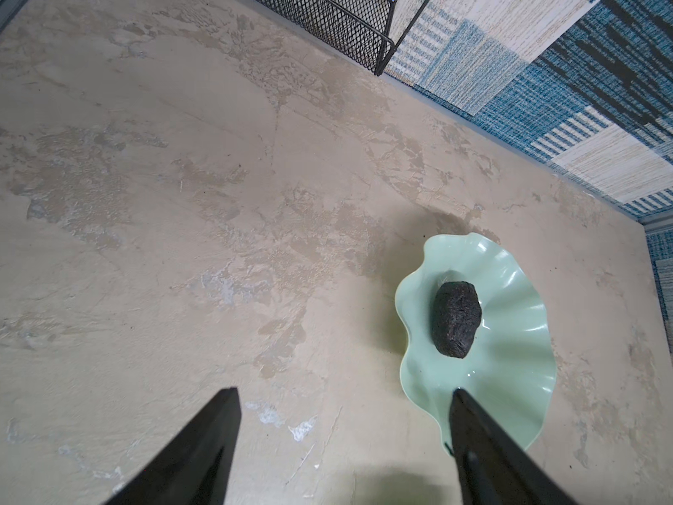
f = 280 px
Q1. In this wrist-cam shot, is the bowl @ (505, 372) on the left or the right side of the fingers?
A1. Should be right.

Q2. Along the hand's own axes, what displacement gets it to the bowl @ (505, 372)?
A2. Move the gripper 8.2 inches right, 8.2 inches down and 7.4 inches forward.

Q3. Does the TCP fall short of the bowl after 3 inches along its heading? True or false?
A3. true

